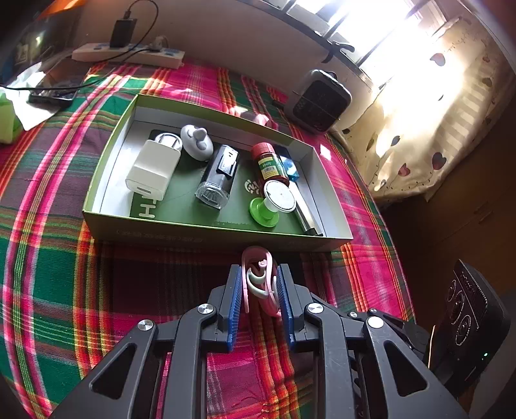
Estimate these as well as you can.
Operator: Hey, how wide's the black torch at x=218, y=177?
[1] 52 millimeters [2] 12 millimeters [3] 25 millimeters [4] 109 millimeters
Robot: 3
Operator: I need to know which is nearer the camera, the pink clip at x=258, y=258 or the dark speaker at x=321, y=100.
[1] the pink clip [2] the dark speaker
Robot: 1
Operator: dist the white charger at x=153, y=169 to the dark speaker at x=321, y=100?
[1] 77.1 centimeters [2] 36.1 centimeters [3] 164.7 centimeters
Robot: 2
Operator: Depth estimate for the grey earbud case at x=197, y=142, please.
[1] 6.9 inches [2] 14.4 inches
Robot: 1
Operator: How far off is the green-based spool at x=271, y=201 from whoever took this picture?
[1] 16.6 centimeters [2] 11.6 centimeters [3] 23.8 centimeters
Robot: 1
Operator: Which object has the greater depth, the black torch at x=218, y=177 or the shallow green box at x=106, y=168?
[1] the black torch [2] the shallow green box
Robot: 1
